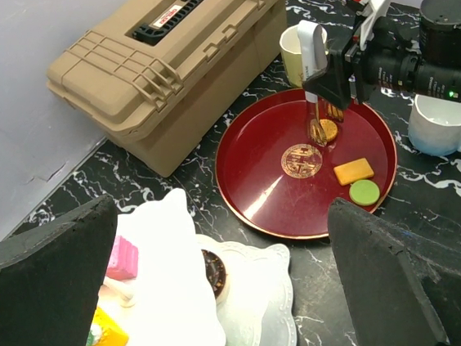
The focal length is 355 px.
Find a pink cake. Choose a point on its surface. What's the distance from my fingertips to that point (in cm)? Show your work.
Where the fingertips would meet: pixel (220, 202), depth: about 14.9 cm
Pink cake: pixel (123, 259), depth: about 29.4 cm
Ahead = object depth - fingertip depth = 29.4 - 14.9 = 14.5 cm
Right of the fingertips: about -8.4 cm
Down from the fingertips: about 6.5 cm
Straight-line distance = sqrt(ahead^2 + right^2 + down^2) = sqrt(14.5^2 + (-8.4)^2 + 6.5^2) = 18.0 cm
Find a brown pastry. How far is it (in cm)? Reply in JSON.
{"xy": [216, 272], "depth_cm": 39.1}
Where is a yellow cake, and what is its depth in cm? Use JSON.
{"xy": [103, 337], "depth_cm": 25.8}
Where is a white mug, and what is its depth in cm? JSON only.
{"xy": [445, 123], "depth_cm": 52.8}
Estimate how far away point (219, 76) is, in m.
0.645
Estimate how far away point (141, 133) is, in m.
0.526
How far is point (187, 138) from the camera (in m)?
0.658
